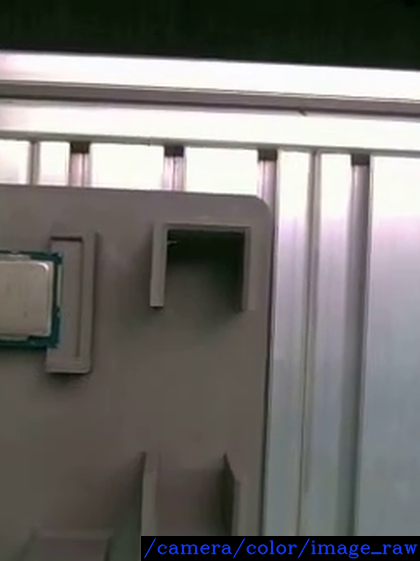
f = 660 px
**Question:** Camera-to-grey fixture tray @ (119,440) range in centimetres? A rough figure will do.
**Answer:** 27

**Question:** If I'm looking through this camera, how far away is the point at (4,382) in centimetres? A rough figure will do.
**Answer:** 27

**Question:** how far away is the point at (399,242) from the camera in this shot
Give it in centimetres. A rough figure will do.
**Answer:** 29

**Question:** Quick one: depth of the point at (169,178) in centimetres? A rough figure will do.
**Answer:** 29

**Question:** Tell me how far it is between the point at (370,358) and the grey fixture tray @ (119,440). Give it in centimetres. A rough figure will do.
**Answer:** 11

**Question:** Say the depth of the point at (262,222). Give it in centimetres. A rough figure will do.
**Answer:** 28

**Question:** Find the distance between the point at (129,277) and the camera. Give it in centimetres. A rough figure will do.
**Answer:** 28

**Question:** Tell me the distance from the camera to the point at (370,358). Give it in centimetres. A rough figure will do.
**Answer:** 29

